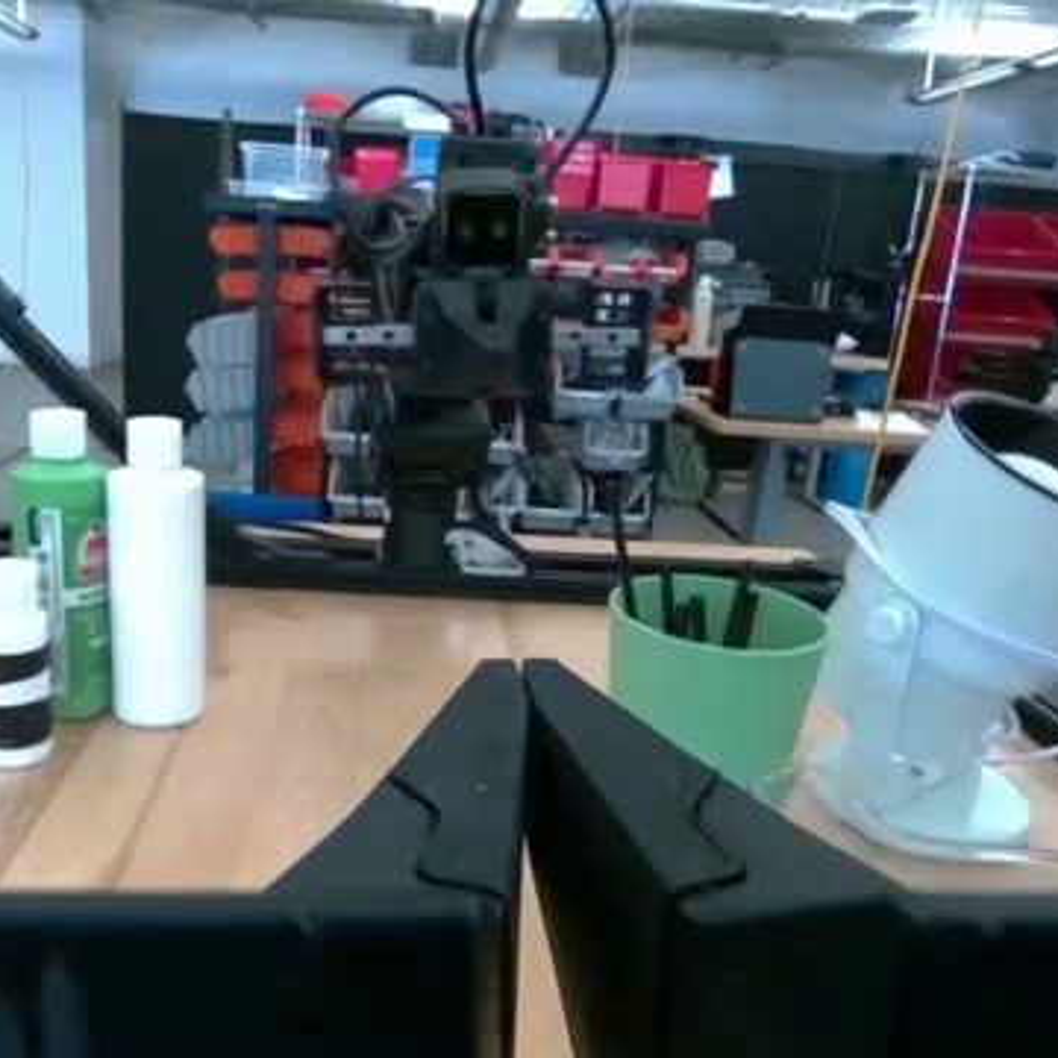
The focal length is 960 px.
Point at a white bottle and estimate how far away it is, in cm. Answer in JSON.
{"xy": [154, 489], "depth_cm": 47.7}
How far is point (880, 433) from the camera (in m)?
2.102
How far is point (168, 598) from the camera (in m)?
0.493
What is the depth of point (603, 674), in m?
0.618
